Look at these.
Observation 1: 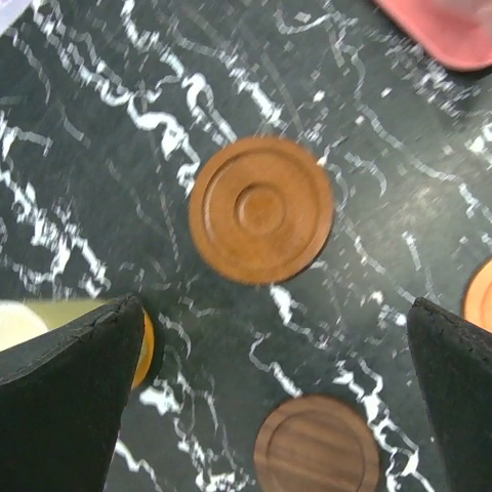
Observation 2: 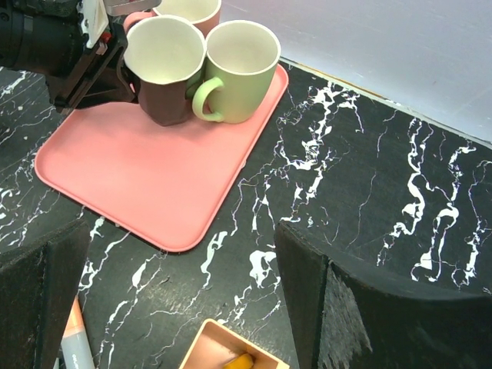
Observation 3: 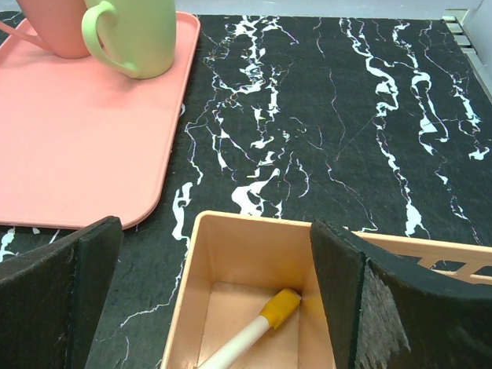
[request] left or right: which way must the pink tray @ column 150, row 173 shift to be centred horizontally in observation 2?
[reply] right
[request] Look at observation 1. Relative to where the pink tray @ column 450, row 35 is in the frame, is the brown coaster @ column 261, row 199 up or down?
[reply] down
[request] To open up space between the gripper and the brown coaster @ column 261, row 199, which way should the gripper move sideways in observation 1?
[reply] right
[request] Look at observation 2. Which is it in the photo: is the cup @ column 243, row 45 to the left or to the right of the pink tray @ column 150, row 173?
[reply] right
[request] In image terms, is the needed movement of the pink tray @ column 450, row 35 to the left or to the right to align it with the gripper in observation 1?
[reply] left
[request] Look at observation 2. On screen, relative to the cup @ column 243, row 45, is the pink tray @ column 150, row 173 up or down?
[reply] down
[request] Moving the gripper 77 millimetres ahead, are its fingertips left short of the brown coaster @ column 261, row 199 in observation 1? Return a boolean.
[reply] true
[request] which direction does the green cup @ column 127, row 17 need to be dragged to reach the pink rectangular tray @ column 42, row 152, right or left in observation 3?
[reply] left
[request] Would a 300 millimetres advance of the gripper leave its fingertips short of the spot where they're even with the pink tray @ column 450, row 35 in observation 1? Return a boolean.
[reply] false
